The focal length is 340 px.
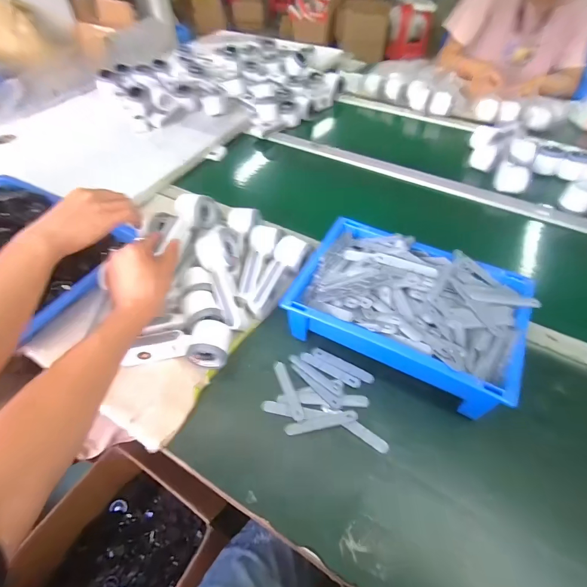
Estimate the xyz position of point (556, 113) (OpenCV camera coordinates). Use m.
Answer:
(0.786, -0.538, 1.008)

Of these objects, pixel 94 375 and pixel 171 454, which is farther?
pixel 171 454

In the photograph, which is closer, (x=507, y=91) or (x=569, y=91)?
(x=507, y=91)

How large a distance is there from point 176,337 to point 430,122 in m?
0.979

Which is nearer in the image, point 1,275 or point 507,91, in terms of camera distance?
point 1,275

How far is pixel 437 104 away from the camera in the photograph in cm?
98.9

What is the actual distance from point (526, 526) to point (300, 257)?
1.519 ft

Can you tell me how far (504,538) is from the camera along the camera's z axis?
0.373 m

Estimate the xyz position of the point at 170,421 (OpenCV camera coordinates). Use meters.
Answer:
(-0.167, 0.173, 0.456)

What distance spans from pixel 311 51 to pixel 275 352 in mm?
1139

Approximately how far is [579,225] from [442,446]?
0.634 metres

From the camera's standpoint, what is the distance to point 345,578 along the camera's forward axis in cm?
35.4

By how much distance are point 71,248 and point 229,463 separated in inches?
13.54

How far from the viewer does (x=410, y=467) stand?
0.420 meters

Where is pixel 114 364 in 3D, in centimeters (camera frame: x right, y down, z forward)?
(-20.8, 8.2, 39.3)

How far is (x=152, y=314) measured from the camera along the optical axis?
0.445 m

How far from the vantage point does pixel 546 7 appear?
1.064 meters

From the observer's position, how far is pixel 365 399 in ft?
1.537

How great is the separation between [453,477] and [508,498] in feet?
0.213

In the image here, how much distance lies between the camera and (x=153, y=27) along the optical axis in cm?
121.4

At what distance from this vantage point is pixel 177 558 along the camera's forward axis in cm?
83.8

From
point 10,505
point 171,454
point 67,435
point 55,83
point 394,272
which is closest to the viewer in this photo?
point 10,505

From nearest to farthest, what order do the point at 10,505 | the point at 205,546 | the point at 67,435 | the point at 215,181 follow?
the point at 10,505 → the point at 67,435 → the point at 205,546 → the point at 215,181
